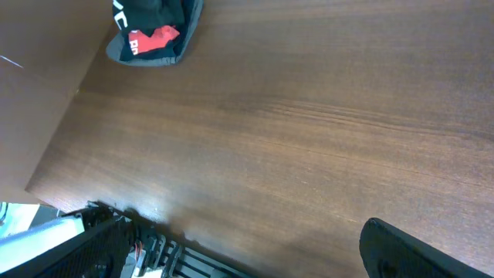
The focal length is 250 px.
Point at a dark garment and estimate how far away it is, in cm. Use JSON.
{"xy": [148, 14], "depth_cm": 70.8}
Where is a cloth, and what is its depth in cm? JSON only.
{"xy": [143, 43], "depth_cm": 75.6}
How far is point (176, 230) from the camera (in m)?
0.557
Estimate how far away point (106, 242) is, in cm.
8.0
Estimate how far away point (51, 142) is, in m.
0.880
